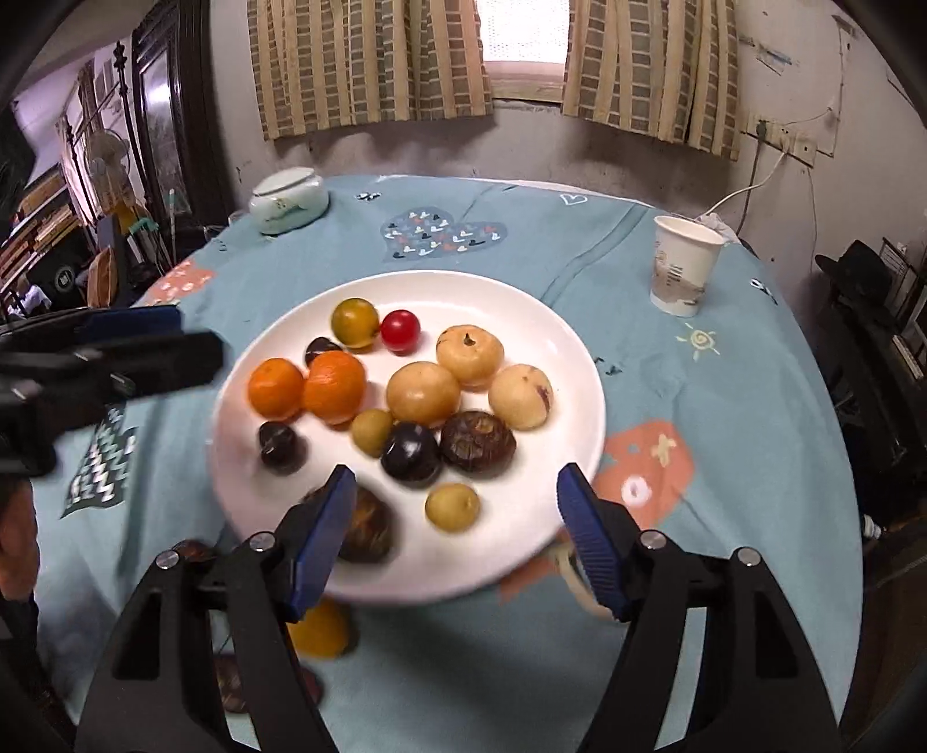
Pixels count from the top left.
- If this image were shown on a transparent display and viewed from its front, is the small yellow fruit @ column 452, row 507 to the right or left of the lidded ceramic jar?
- Right.
- If the aim is to nudge the dark fruit @ column 365, row 525 so it ends up further from the paper cup, should the gripper contact the dark fruit @ column 365, row 525 on its right or left side from the camera's perspective?
- Right.
- Would the lidded ceramic jar survive a crop that discards the right half of the image?
- Yes.
- Scanning the photo from its left edge to its right, does the centre come after or before the paper cup?
- Before.
